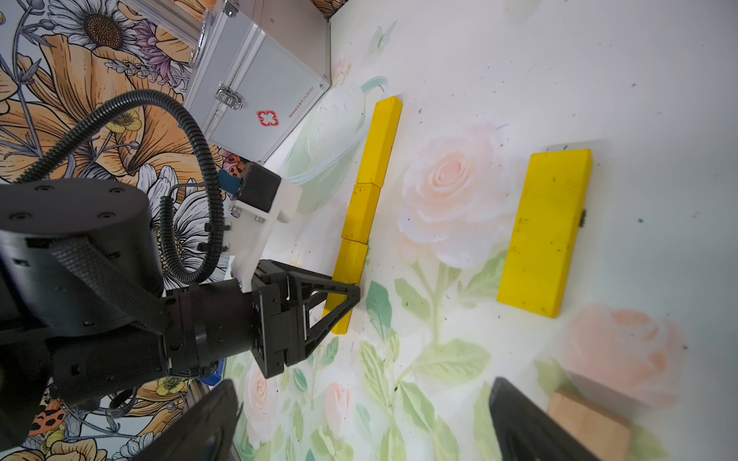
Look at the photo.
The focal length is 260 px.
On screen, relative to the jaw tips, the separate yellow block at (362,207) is higher.
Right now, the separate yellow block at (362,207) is 0.205 m from the gripper tips.
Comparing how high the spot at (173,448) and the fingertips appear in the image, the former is lower.
